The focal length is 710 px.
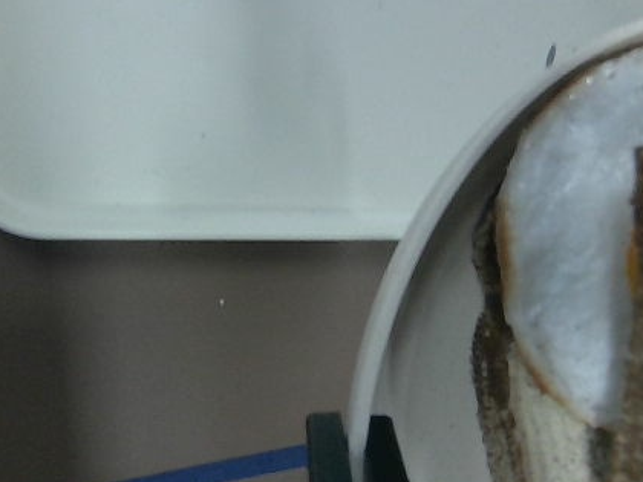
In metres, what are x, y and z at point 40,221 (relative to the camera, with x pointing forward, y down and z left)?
(0.244, -0.007, 0.098)

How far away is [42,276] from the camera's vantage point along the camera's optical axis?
25.7 cm

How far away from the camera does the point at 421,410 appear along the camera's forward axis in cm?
18.0

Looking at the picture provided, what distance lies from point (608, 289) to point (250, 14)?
0.17m

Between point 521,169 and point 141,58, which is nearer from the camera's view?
point 521,169

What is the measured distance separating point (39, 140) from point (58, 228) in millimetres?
32

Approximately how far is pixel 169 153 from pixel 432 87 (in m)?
0.11

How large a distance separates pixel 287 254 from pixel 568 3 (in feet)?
0.55

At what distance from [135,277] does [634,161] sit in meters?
0.18

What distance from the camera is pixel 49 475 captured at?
270mm

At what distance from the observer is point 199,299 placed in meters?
0.28

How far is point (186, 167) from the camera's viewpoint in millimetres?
266

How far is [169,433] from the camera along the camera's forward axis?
0.933 feet

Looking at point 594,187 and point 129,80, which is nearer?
point 594,187

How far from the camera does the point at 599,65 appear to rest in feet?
0.52

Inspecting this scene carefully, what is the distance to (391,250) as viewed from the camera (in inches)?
12.05

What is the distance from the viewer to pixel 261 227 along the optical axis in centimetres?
27.7

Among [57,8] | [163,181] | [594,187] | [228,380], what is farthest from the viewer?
[228,380]

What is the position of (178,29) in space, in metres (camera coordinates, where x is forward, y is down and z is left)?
(0.257, -0.078, 0.053)

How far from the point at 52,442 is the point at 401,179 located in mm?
173

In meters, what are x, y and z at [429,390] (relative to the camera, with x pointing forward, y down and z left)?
(0.181, 0.037, -0.027)

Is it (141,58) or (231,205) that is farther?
(231,205)

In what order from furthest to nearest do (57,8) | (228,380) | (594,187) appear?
1. (228,380)
2. (57,8)
3. (594,187)
